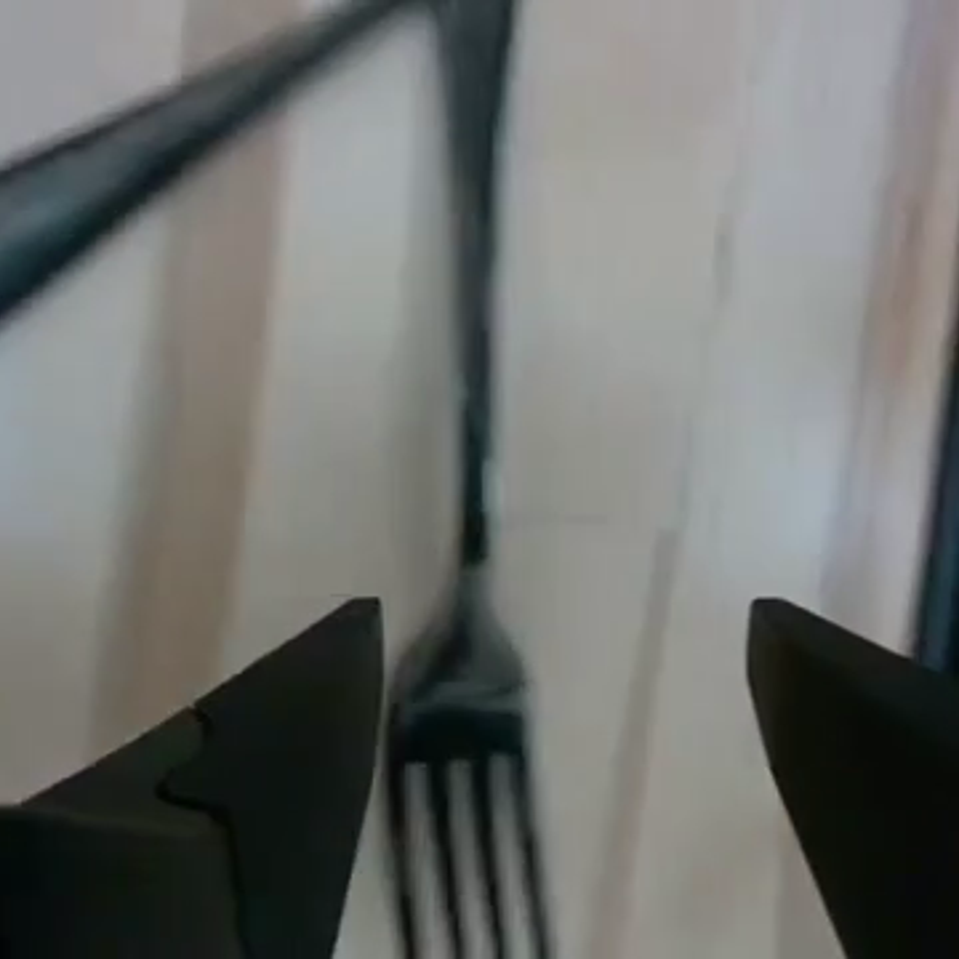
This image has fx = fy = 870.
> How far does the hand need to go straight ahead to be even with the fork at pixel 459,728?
17mm
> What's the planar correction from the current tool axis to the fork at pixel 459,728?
15mm left / 25mm down
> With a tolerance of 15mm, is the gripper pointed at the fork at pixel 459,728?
no
